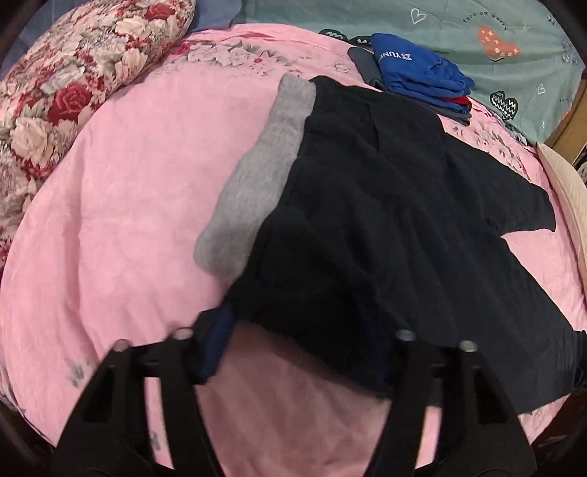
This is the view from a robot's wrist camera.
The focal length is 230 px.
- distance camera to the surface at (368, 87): 280 mm
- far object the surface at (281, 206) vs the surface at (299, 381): The surface at (281, 206)
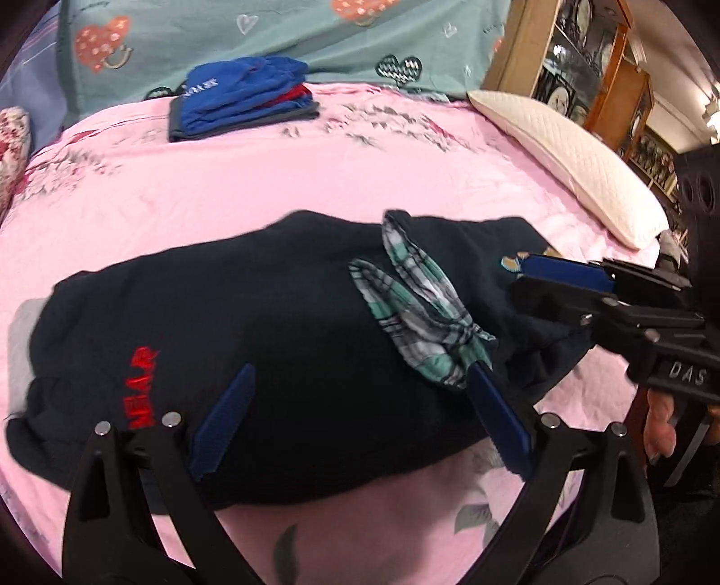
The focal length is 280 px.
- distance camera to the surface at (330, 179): 284 mm
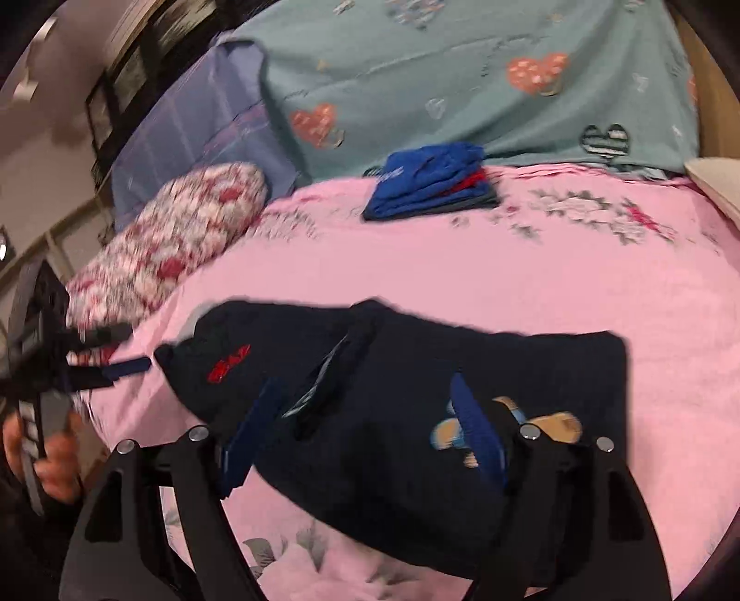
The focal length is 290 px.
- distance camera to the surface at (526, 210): 378 mm
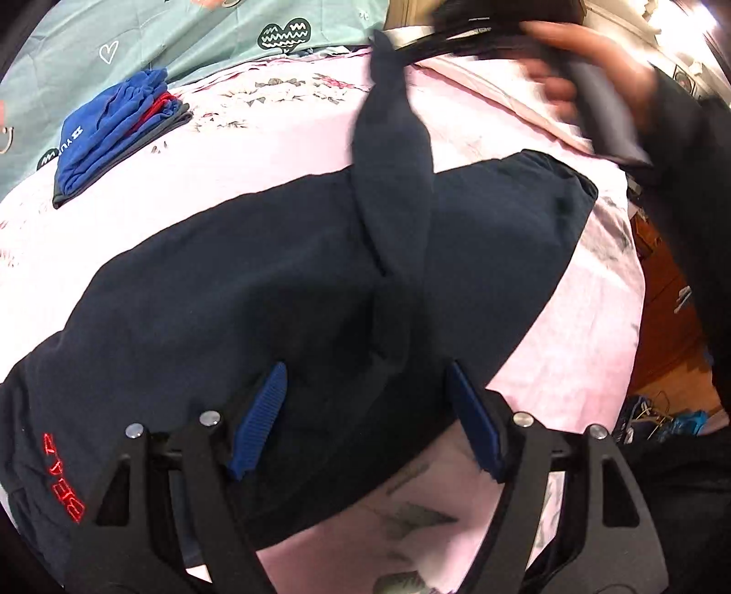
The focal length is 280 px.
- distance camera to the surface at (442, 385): 118 mm
